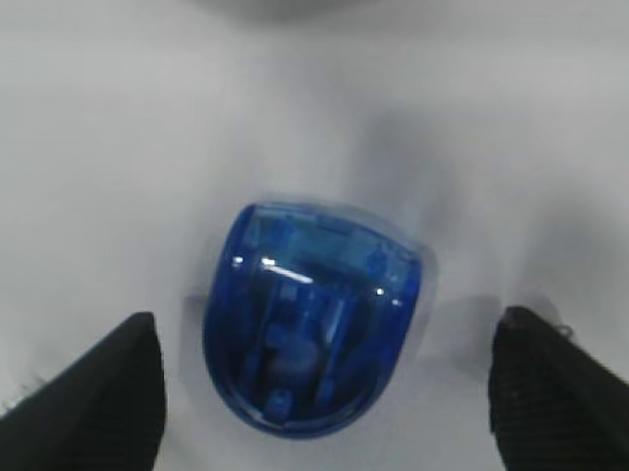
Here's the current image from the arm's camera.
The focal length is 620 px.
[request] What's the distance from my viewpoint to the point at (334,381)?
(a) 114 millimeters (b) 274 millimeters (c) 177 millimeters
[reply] a
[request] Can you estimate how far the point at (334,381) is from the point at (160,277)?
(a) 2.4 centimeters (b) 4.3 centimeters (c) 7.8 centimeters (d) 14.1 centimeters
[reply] b
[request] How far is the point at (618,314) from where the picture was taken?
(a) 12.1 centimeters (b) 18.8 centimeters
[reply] a
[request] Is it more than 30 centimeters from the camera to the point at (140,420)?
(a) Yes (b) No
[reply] b
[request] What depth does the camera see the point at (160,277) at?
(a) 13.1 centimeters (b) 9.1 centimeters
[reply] a
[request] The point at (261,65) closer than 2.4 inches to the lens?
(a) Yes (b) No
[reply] b
